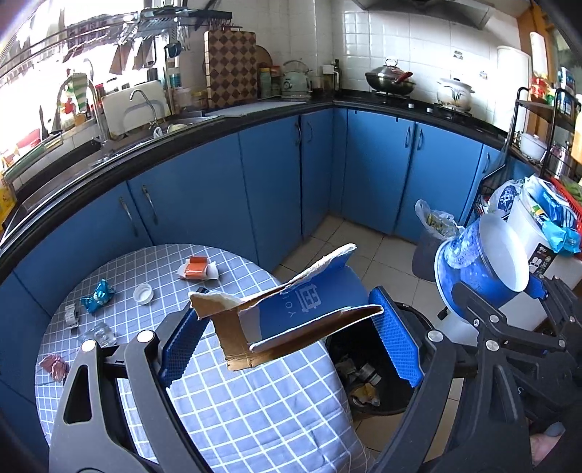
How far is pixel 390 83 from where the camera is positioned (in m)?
0.943

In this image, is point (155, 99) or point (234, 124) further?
point (155, 99)

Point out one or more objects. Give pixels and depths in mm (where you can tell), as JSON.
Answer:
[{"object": "blue snack bag", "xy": [97, 294]}, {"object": "pink scrap", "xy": [54, 366]}, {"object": "bin", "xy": [367, 371], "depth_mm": 454}, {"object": "white lid", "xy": [142, 293], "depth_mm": 324}, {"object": "blister pack", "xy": [101, 335]}, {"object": "orange-white wrapper", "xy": [198, 268], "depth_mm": 336}]

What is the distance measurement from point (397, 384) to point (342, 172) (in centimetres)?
112.7

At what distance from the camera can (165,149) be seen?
45.6 cm

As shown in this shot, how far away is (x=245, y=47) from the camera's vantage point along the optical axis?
2.715 ft

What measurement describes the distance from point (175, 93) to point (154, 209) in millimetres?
688

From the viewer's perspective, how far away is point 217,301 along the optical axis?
0.322 feet

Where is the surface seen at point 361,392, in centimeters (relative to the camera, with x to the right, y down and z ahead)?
(17.2, 38.2, 42.9)

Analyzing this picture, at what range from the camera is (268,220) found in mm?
933

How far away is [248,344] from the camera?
9.9cm

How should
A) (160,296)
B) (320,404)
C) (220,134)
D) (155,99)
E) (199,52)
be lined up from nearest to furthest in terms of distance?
1. (320,404)
2. (160,296)
3. (220,134)
4. (155,99)
5. (199,52)

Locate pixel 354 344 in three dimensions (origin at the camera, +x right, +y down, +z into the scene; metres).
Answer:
(0.158, 0.270, 0.494)

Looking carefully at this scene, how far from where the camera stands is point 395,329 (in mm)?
81

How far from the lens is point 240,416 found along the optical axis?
19.1 cm

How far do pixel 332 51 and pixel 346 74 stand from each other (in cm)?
22.0

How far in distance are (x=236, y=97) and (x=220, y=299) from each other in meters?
1.154

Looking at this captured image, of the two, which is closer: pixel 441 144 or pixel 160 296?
pixel 160 296
